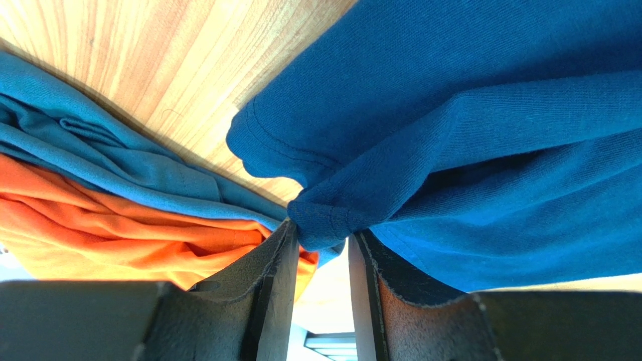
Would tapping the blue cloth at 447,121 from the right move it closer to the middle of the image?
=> yes
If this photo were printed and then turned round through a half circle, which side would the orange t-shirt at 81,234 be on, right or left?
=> right
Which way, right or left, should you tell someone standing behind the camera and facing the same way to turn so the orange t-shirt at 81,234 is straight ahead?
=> left
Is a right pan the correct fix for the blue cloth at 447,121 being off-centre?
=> yes
